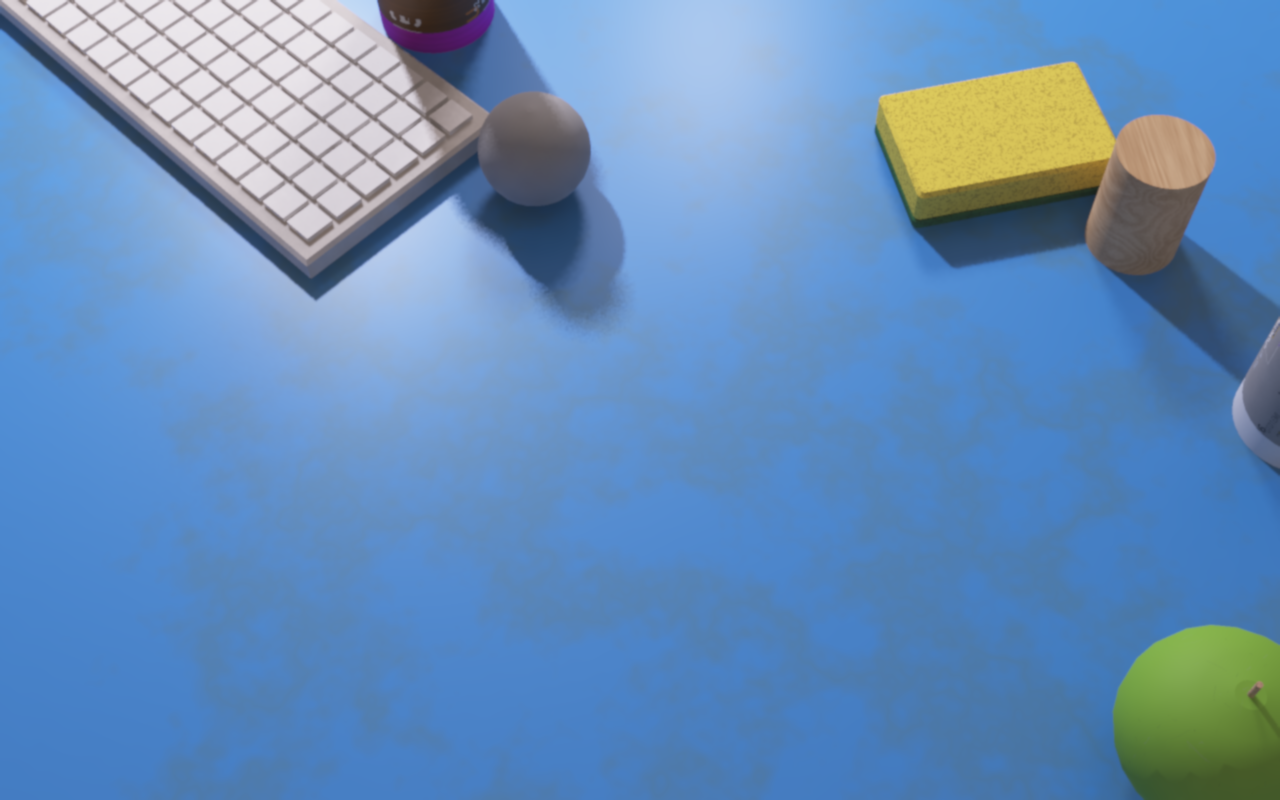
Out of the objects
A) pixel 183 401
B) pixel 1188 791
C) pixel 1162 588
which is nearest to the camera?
pixel 1188 791

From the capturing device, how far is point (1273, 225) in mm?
767

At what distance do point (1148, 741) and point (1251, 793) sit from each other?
3.9 centimetres

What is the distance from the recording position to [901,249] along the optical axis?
30.09 inches

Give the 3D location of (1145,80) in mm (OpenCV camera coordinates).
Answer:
(271, -171, 821)

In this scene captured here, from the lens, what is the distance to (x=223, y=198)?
781mm

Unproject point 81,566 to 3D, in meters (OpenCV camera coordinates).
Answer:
(-0.248, 0.074, 0.681)

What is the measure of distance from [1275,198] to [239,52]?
0.547m

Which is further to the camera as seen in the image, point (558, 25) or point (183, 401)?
point (558, 25)

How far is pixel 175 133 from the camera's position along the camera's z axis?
31.42 inches

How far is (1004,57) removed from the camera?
832mm

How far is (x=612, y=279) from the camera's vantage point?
0.759m

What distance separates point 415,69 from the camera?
2.685 ft

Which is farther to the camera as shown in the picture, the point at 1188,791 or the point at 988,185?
the point at 988,185

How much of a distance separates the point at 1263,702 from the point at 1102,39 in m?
0.416

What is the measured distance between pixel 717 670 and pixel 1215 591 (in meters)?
0.219

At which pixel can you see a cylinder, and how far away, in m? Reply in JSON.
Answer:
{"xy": [1148, 194], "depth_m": 0.704}

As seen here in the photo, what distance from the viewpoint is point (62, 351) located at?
0.743 meters
